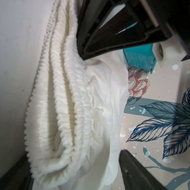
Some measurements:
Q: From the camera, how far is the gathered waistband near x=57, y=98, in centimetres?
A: 7
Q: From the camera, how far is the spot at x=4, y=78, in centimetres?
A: 6
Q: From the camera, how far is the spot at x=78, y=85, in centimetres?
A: 9
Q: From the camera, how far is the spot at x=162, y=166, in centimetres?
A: 55
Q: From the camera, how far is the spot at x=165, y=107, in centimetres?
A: 55
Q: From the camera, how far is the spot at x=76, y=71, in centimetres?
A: 10
